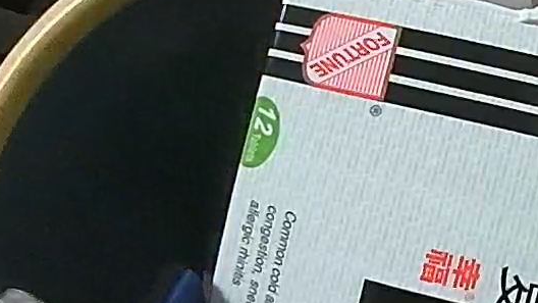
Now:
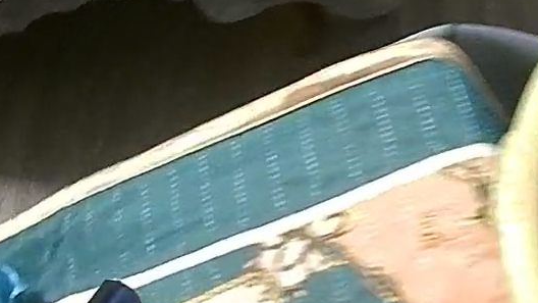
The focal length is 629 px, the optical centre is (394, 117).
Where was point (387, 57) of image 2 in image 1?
out of view
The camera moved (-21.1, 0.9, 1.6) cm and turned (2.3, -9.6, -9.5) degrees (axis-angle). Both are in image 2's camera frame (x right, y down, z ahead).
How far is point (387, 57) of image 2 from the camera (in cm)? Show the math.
In image 1: out of view, so can't triangulate
Estimated depth: about 30.7 cm
